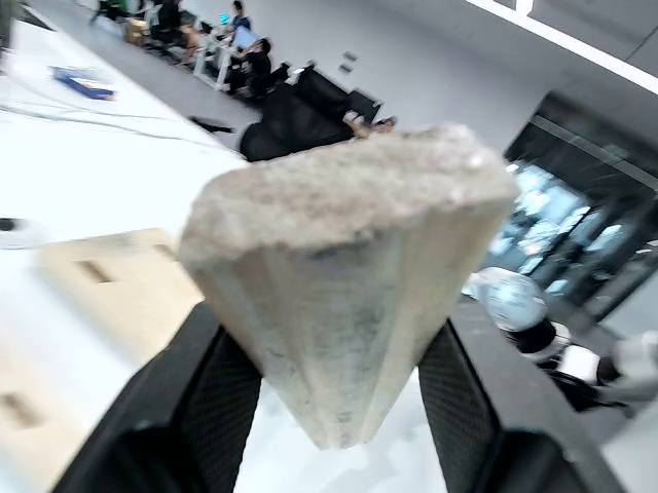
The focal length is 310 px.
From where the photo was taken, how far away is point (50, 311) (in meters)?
0.277

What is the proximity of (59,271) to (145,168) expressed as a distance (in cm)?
33.6

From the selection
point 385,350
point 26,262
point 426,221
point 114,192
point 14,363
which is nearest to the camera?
point 426,221

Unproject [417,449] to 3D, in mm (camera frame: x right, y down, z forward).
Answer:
(92, 203, 350)

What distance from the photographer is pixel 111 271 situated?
0.323 meters

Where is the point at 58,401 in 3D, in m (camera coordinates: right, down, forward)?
(-0.202, 0.097, 0.225)

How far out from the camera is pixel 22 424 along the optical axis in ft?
0.623

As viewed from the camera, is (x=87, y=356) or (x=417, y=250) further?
(x=87, y=356)

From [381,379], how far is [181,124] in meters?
0.998

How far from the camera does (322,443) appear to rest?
117mm

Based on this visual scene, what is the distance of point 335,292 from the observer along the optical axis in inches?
2.01

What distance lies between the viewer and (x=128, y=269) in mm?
330

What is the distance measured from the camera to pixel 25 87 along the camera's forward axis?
1.957ft

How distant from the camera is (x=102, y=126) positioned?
0.626m

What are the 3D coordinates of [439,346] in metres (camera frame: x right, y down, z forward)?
(0.022, 0.017, 0.067)

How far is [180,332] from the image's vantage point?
0.064 meters

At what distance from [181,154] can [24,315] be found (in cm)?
54.5

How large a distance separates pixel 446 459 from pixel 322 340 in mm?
39

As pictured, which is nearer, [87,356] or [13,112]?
[87,356]

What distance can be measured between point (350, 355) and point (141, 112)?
0.971 meters

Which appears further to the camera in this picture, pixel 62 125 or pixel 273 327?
pixel 62 125

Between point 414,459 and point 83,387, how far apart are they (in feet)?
1.049

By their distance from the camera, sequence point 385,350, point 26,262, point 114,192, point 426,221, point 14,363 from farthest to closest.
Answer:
point 114,192
point 26,262
point 14,363
point 385,350
point 426,221
